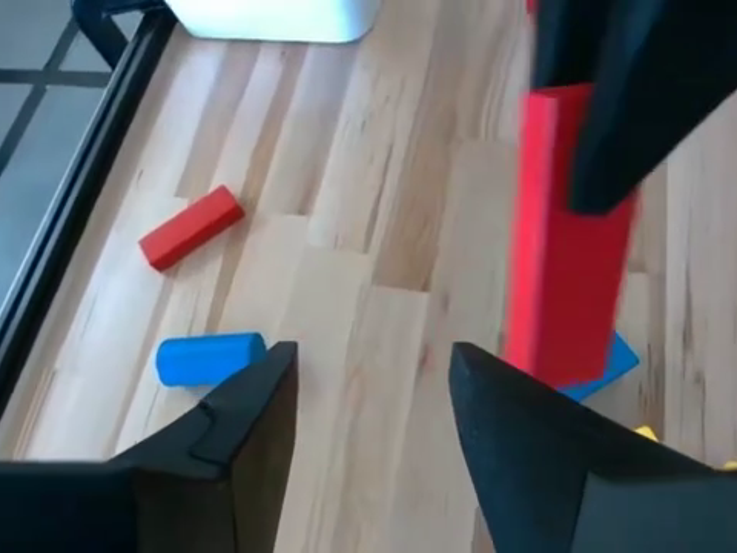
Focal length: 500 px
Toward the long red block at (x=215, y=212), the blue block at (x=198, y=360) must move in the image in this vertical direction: up.
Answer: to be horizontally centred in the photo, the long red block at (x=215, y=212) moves right.
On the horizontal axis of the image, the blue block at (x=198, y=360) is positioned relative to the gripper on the left.
